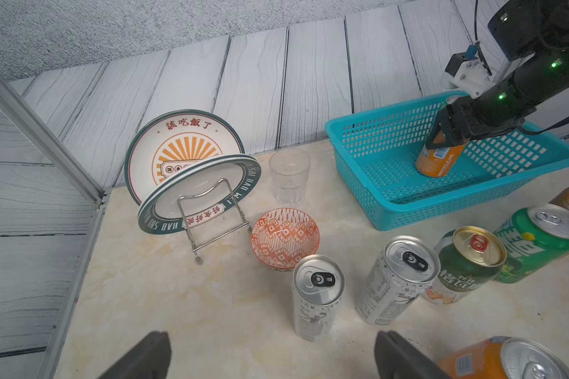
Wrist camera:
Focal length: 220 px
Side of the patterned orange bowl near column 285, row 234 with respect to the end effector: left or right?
It's right for the patterned orange bowl near column 285, row 234.
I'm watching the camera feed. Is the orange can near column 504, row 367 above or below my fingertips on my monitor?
The orange can near column 504, row 367 appears below the fingertips in the 2D image.
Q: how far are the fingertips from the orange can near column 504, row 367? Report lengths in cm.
About 24.9 cm.
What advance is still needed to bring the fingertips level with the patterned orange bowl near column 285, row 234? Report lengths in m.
Looks like 0.292 m.
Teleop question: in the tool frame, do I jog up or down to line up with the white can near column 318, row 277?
In the gripper frame, the vertical direction toward the white can near column 318, row 277 is down.
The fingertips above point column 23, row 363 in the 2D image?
Yes.
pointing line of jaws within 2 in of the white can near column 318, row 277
no
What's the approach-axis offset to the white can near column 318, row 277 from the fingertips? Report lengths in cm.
I'd say 11.6 cm.
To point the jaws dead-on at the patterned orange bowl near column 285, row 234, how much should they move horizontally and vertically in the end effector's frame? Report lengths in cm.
The gripper should go 3.8 cm right and 13.8 cm down.
